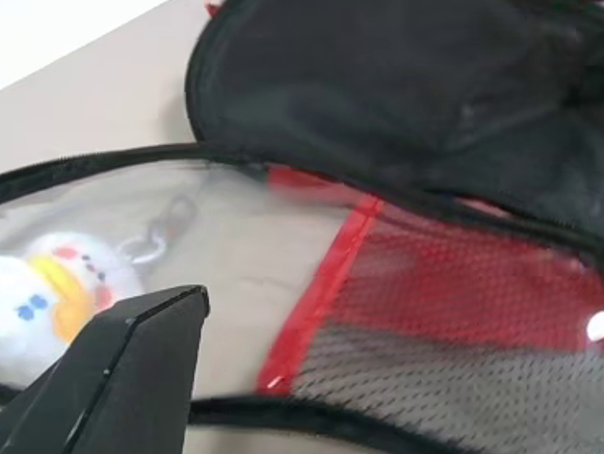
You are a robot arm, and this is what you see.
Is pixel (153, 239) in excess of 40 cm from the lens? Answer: Nope
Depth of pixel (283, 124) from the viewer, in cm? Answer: 32.4 cm
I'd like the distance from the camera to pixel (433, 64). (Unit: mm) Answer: 337 mm
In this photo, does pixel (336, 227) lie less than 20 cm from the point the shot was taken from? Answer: Nope
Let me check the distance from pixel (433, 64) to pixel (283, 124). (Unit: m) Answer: 0.085 m
